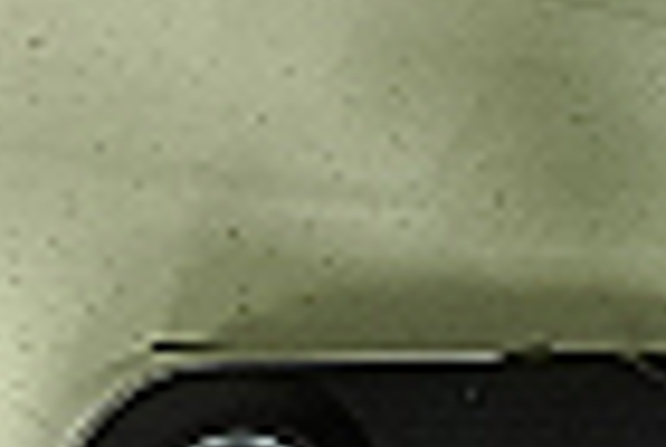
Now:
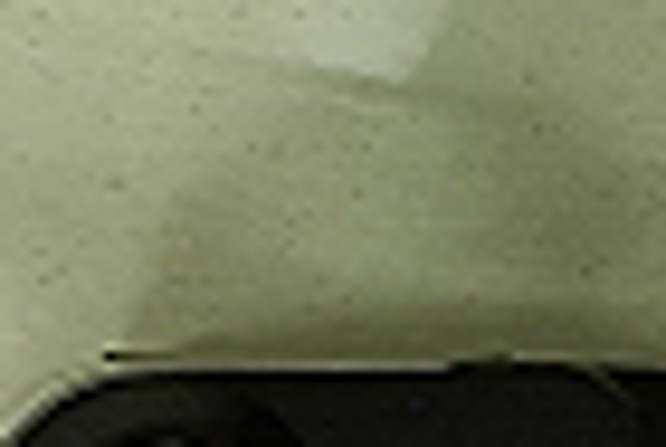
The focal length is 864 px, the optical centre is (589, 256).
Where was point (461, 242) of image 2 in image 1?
[492, 224]
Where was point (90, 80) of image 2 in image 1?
[127, 63]
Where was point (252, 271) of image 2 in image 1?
[288, 253]
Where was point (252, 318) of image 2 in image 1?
[289, 300]
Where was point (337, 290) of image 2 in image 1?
[372, 271]
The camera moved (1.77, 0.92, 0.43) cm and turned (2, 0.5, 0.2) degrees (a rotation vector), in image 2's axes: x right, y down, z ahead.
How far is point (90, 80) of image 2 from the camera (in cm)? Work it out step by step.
Match in image 1: (127, 63)
Lens distortion: small
Without the rotation = (127, 63) rotated by (-2, -0.5, -0.2) degrees = (120, 95)
Disparity in x = 120 - 90 = 30 px
Pixels from centre = 120 - 589 = -469 px
Depth = (focal length * move right - pixels from centre * move ahead) / disparity = (864 * 1.77 - (-469) * 0.43) / 30 = (1529.28 - (-201.67)) / 30 = 1730.95 / 30 = 57.7 cm
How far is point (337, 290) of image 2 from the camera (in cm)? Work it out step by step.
Match in image 1: (372, 271)
Lens distortion: small
Without the rotation = (372, 271) rotated by (-2, -0.5, -0.2) degrees = (364, 302)
Disparity in x = 364 - 337 = 27 px
Pixels from centre = 364 - 589 = -225 px
Depth = (focal length * move right - pixels from centre * move ahead) / disparity = (864 * 1.77 - (-225) * 0.43) / 27 = (1529.28 - (-96.75)) / 27 = 1626.03 / 27 = 60.2 cm
